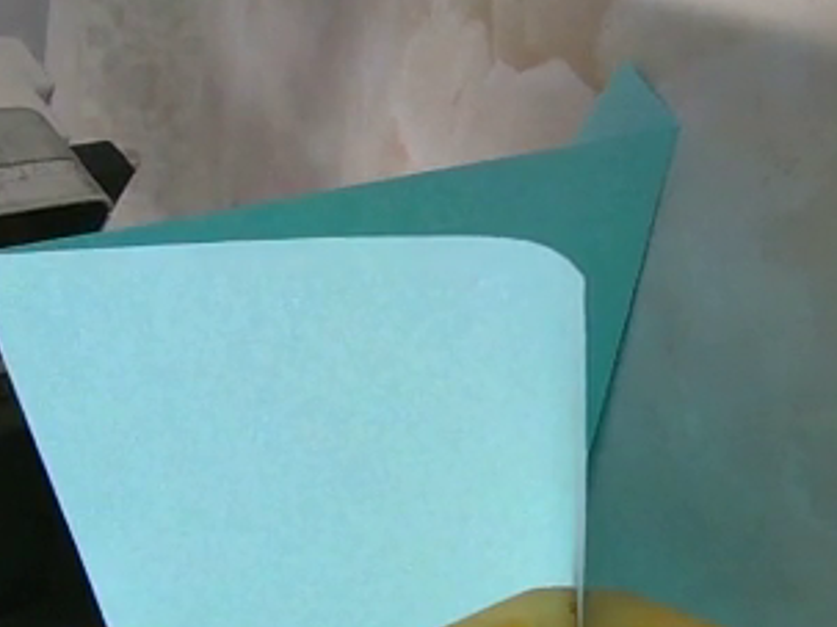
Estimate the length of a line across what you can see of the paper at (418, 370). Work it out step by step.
Physical span ≈ 7.7 cm
Opposite edges: (65, 505), (633, 288)
Apparent span = sqrt((633 - 65)^2 + (505 - 288)^2) = 608 px
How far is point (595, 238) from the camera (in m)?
0.12
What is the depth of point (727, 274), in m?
0.12
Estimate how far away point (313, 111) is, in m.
0.23
